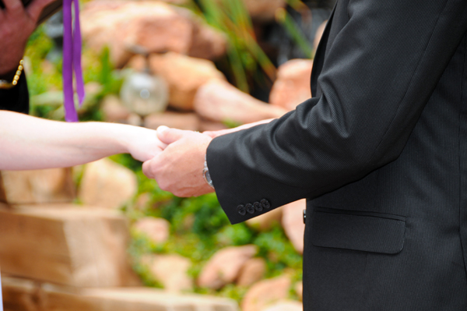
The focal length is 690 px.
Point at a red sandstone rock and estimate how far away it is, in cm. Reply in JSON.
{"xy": [225, 266], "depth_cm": 233.8}
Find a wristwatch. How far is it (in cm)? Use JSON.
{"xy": [207, 174], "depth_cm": 110.2}
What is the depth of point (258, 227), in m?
2.433
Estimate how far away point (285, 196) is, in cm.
105.9
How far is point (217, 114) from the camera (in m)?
3.090
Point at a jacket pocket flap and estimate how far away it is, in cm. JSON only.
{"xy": [358, 231], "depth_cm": 104.8}
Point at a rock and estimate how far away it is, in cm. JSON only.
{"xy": [232, 104], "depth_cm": 304.3}
